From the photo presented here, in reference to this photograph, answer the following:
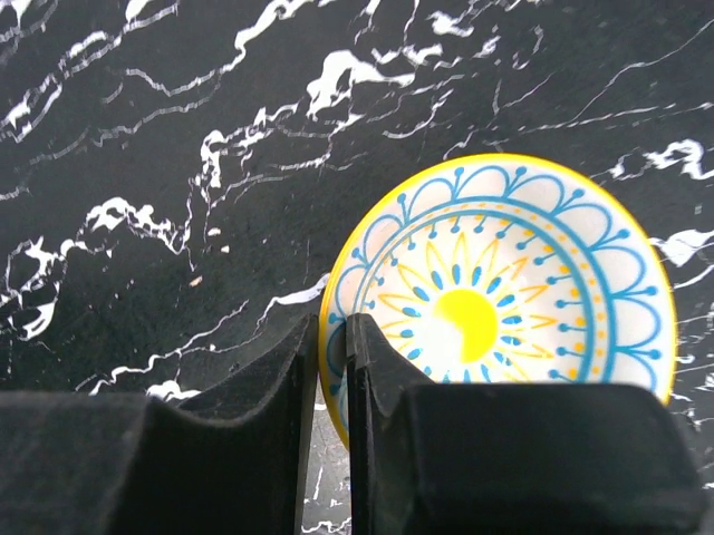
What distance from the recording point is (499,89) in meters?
0.218

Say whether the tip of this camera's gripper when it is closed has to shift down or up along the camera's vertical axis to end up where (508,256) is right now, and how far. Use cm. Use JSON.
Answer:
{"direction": "up", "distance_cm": 2.3}

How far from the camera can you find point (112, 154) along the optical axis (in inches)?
9.88

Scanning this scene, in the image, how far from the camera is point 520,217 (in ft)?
0.554

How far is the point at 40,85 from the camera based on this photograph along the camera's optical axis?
0.858ft

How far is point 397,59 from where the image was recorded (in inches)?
8.94

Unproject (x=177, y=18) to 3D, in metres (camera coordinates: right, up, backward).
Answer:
(-0.103, 0.145, -0.249)

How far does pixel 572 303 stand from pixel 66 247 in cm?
26.7

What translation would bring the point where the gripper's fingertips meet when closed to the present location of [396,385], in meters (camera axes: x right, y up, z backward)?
(0.015, -0.005, 0.066)

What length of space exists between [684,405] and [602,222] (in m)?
0.106

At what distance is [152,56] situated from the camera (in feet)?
0.822

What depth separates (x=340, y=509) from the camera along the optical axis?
0.219 metres

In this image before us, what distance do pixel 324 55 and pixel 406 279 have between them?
137 mm

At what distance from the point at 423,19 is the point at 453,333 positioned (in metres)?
0.163

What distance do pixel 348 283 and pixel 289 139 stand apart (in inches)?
4.49

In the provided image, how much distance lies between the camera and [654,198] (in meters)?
0.204

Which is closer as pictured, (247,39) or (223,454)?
(223,454)

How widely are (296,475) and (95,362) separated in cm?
21.0

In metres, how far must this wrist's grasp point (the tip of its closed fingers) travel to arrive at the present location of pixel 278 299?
0.087

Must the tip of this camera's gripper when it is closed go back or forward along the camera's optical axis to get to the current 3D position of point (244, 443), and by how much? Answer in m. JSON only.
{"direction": "back", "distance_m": 0.103}

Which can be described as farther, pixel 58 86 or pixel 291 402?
pixel 58 86

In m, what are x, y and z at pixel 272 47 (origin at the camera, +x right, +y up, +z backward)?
(-0.047, 0.123, -0.239)

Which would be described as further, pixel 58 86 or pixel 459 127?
pixel 58 86

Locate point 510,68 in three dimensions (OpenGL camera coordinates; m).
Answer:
(0.076, 0.102, -0.218)

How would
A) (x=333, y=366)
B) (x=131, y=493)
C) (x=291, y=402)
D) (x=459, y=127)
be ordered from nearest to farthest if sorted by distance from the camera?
1. (x=131, y=493)
2. (x=291, y=402)
3. (x=333, y=366)
4. (x=459, y=127)

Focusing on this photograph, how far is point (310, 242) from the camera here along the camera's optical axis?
229 millimetres

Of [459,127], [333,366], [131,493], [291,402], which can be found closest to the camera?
[131,493]
